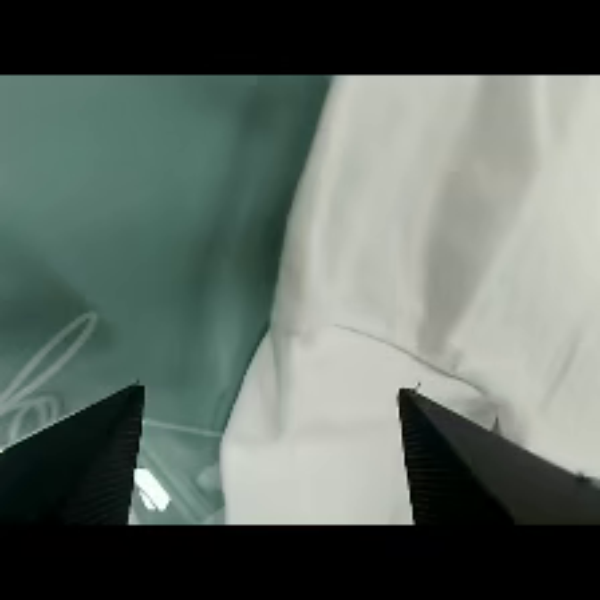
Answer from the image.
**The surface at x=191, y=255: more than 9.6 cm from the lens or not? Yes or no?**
Yes.

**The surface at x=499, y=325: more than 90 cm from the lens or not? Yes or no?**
No.

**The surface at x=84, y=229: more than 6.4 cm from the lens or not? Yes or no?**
Yes.

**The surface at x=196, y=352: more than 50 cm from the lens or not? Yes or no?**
No.

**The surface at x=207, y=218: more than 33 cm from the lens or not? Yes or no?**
No.

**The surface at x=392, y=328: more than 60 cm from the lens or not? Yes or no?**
No.

